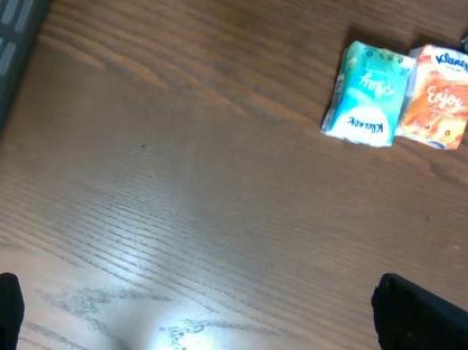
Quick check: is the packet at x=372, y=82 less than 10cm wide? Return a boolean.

True

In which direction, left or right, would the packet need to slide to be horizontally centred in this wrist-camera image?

left

